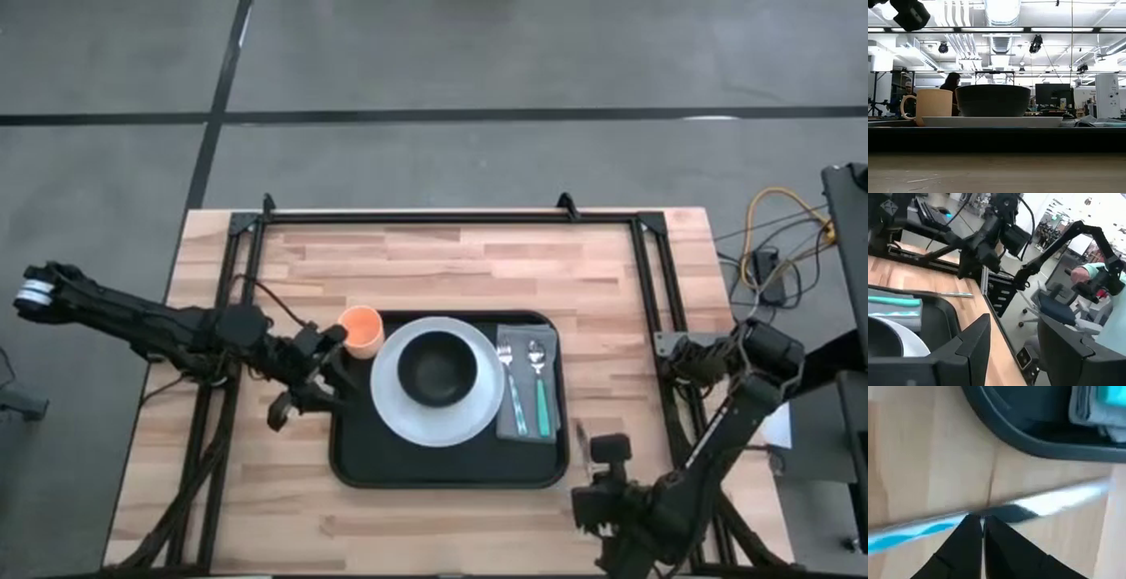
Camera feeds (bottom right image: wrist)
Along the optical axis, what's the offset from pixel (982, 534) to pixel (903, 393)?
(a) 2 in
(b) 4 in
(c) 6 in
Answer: b
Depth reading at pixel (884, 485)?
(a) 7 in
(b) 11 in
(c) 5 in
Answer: a
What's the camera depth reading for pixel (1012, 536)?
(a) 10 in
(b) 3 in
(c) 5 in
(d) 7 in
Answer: b
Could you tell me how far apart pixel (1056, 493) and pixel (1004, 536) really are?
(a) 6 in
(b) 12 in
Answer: a
